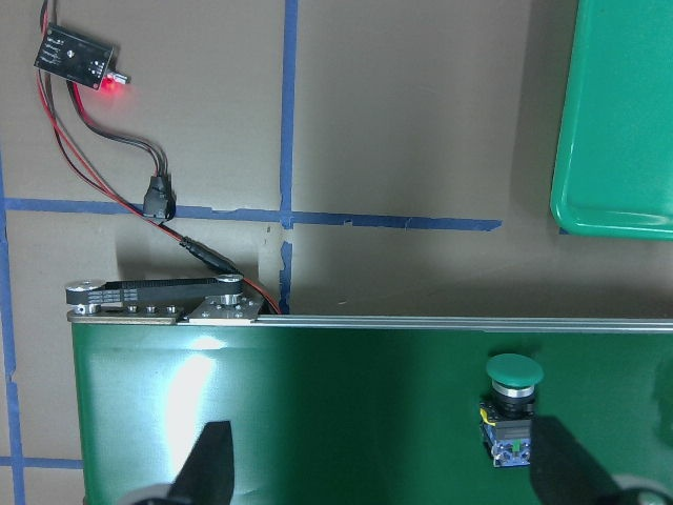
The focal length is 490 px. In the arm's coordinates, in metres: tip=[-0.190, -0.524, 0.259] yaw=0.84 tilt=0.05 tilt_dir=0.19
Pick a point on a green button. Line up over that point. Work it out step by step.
Green button: pixel (515, 370)
Spot straight below the gripper: (344, 276)
Offset right in the picture ~ 0.119 m
Offset up in the picture ~ -0.055 m
Picture right, in the arm's axes = (cos(yaw), sin(yaw)) = (cos(0.84), sin(0.84)) = (0.667, 0.745)
Picture up, in the arm's axes = (-sin(yaw), cos(yaw)) = (-0.745, 0.667)
Move = offset right * picture right + offset up * picture up = 0.119 * (0.667, 0.745) + (-0.055) * (-0.745, 0.667) = (0.120, 0.052) m
Goal = tip + move = (-0.190, -0.524) + (0.120, 0.052) = (-0.070, -0.472) m
Distance to move = sqrt(0.120**2 + 0.052**2) = 0.131 m
Lined up to begin with (within 0.02 m)? 0.131 >= 0.02, so no
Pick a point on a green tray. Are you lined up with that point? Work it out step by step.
Green tray: pixel (613, 178)
Spot straight below the gripper: (344, 276)
Offset right in the picture ~ 0.231 m
Offset up in the picture ~ 0.081 m
Picture right, in the arm's axes = (cos(yaw), sin(yaw)) = (cos(0.84), sin(0.84)) = (0.667, 0.745)
Picture up, in the arm's axes = (-sin(yaw), cos(yaw)) = (-0.745, 0.667)
Move = offset right * picture right + offset up * picture up = 0.231 * (0.667, 0.745) + 0.081 * (-0.745, 0.667) = (0.094, 0.226) m
Goal = tip + move = (-0.190, -0.524) + (0.094, 0.226) = (-0.096, -0.298) m
Distance to move = sqrt(0.094**2 + 0.226**2) = 0.245 m
Lined up (within 0.02 m)? 0.245 >= 0.02, so no
